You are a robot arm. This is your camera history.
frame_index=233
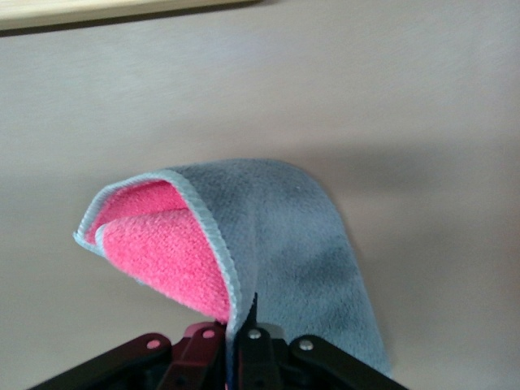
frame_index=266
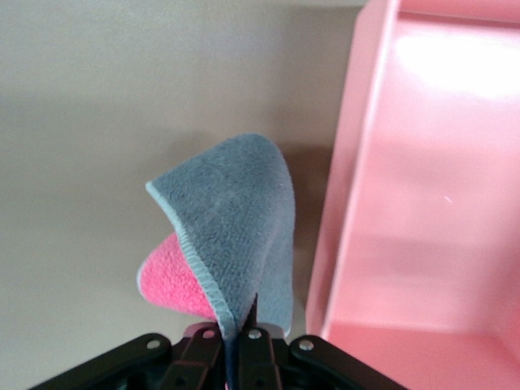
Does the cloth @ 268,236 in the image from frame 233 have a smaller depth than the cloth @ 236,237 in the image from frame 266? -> No
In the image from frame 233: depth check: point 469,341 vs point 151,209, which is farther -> Point 469,341
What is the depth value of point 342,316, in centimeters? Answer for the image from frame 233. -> Around 18.5 cm
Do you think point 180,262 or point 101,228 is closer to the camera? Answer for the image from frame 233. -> Point 180,262
